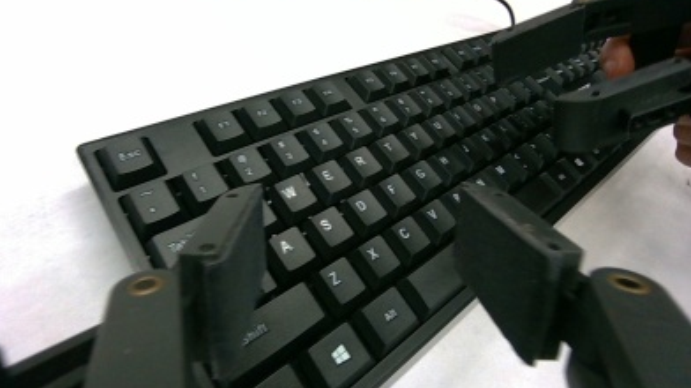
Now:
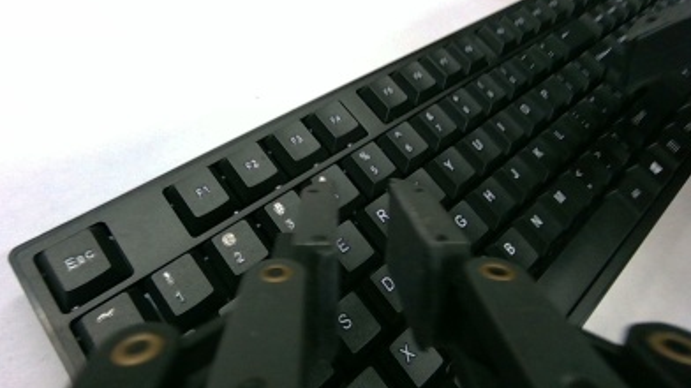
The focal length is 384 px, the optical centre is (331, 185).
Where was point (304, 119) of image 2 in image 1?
[304, 90]
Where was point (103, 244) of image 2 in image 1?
[148, 148]
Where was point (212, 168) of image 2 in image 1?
[233, 112]
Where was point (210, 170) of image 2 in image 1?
[231, 113]
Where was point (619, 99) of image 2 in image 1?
[553, 111]
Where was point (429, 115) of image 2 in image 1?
[400, 100]
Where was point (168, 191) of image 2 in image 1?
[197, 123]
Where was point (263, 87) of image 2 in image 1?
[271, 74]
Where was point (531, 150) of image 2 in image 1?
[480, 136]
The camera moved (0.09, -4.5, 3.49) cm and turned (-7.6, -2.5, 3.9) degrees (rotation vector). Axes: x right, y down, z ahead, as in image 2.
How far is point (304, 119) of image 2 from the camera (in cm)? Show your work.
Match in image 1: (304, 90)
Lens distortion: small
Corrected for the turn = (304, 90) rotated by (7.6, 2.5, -3.9) degrees = (312, 36)
Parallax in y = 36 - 119 = -83 px
Pixels from centre = 36 - 185 = -149 px
Depth = (focal length * move down - pixels from centre * move ahead) / parallax = (384 * (-4.5) - (-149) * 3.49) / (-83) = (-1728 - (-520.01)) / (-83) = -1207.99 / (-83) = 14.6 cm
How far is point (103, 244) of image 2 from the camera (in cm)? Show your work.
Match in image 1: (148, 148)
Lens distortion: small
Corrected for the turn = (148, 148) rotated by (7.6, 2.5, -3.9) degrees = (161, 109)
Parallax in y = 109 - 244 = -135 px
Pixels from centre = 109 - 185 = -76 px
Depth = (focal length * move down - pixels from centre * move ahead) / parallax = (384 * (-4.5) - (-76) * 3.49) / (-135) = (-1728 - (-265.24)) / (-135) = -1462.76 / (-135) = 10.8 cm
